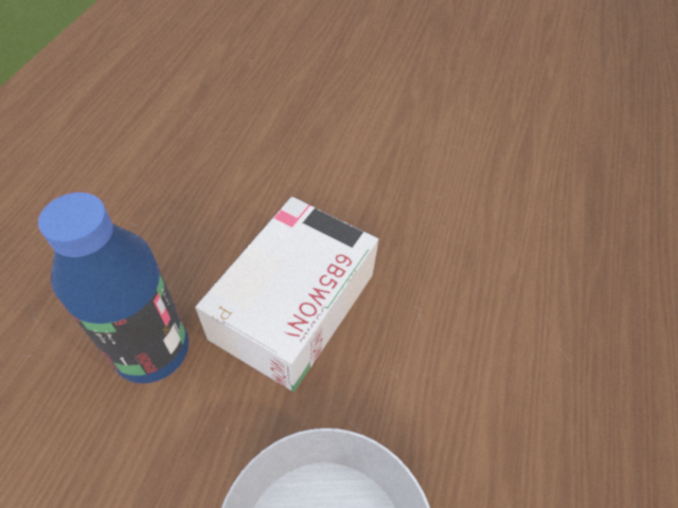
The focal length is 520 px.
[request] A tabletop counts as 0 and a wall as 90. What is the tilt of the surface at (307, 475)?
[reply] Approx. 0 deg.
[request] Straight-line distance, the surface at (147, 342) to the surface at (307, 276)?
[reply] Approx. 10.8 cm.
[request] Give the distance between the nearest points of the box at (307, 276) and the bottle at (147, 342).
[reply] Approx. 1.3 cm.
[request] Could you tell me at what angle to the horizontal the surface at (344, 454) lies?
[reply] Approx. 76 deg.
